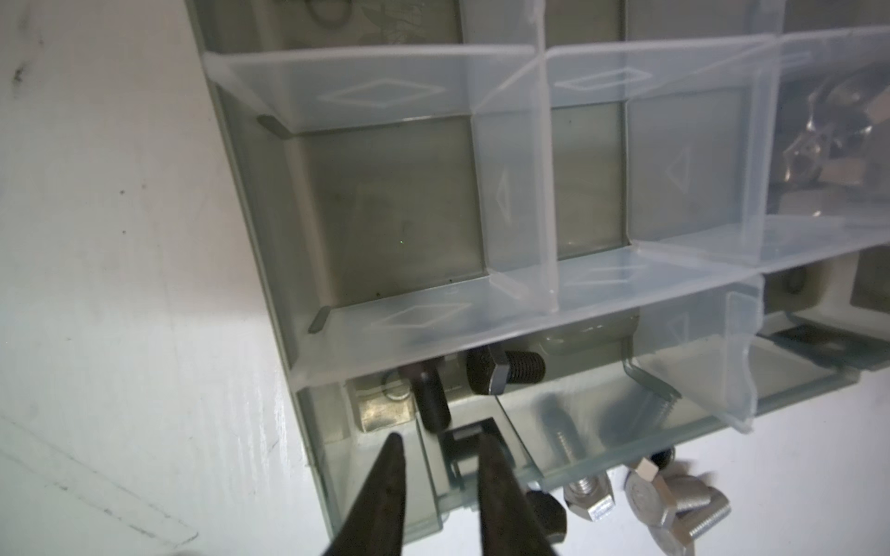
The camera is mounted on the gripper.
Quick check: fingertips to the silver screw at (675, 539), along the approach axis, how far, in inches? around 1.3 inches
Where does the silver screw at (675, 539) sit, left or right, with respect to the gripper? right
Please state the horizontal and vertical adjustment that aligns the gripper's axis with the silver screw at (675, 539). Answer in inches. right by 5.2 inches, then down by 4.6 inches
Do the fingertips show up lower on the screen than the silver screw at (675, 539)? no
